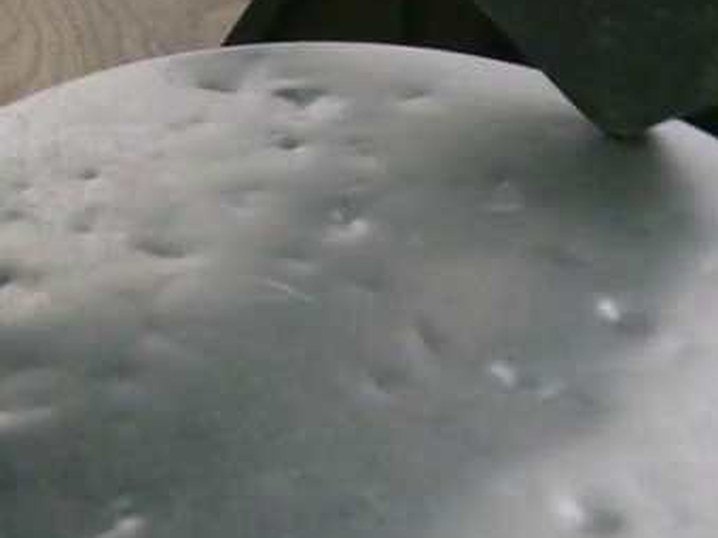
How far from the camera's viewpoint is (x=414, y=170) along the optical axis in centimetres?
7.6

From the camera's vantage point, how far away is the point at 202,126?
0.268ft

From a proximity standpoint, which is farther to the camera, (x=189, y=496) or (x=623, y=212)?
(x=623, y=212)

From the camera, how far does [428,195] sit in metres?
0.073

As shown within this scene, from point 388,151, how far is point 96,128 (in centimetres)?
2.9

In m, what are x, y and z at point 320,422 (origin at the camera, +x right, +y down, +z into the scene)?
(-0.002, 0.010, 0.053)

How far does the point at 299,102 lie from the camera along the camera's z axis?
8.5cm

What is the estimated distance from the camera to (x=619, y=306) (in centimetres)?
6.3

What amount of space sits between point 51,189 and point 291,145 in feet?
0.073

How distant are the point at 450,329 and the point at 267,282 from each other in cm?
1.4

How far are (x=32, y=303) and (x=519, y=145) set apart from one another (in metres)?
0.046

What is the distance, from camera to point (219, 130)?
81 millimetres

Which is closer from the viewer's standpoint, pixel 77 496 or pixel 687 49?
pixel 77 496

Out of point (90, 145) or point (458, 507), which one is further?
point (90, 145)

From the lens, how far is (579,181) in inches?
2.97

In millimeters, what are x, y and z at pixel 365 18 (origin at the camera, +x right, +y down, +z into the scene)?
(1, -43, 146)

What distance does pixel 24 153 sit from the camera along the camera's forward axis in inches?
3.05

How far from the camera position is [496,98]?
86mm

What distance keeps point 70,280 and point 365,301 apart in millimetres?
23

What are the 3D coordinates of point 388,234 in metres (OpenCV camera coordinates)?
(0.002, -0.003, 0.069)
